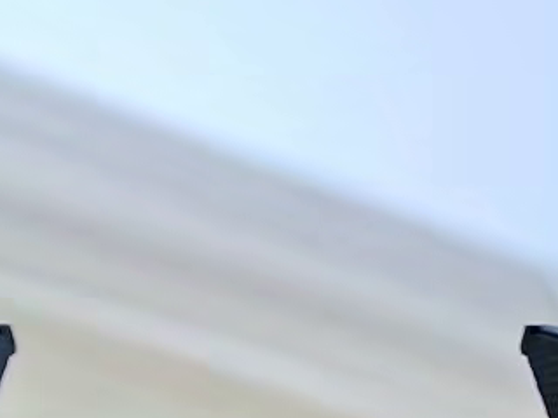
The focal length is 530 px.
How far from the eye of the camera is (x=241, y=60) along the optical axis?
571mm

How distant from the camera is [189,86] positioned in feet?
1.883

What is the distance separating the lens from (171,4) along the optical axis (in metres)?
0.547

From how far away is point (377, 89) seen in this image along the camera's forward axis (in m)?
0.594

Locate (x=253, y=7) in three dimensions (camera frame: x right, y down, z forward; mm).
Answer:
(-27, -191, 556)

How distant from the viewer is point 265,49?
1.868 ft

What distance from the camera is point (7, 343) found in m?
0.087

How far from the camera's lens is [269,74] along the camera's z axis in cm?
57.8

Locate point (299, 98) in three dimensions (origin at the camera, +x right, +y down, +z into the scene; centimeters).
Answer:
(1.9, -11.3, 58.9)

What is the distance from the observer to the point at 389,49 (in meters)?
0.581

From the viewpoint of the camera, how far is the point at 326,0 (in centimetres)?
56.1
